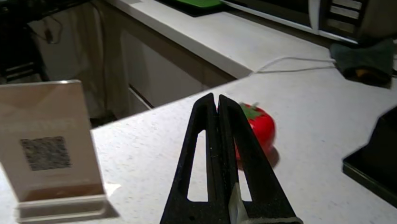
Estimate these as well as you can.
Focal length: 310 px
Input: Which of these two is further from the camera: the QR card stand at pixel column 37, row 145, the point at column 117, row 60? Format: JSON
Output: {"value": "point at column 117, row 60"}
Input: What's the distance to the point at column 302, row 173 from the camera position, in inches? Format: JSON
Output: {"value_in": 16.1}
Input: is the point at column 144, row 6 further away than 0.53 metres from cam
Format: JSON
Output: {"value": true}
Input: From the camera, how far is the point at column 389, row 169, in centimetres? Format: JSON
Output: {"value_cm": 36.3}
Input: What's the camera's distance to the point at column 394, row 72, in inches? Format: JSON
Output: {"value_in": 25.2}
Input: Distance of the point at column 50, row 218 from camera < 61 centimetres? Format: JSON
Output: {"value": true}
